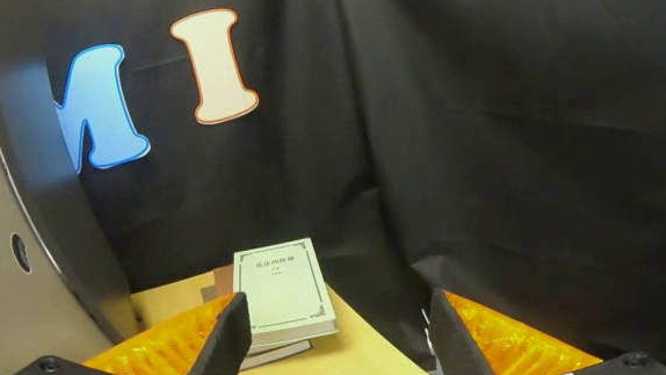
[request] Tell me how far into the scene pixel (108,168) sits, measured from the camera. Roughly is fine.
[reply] 75 cm
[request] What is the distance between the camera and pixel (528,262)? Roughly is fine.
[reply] 75 cm
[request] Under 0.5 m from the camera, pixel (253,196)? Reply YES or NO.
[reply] NO
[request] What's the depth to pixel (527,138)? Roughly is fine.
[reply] 66 cm
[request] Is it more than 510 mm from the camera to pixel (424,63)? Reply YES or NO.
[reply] YES
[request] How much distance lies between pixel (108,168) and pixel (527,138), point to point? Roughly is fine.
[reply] 91 cm
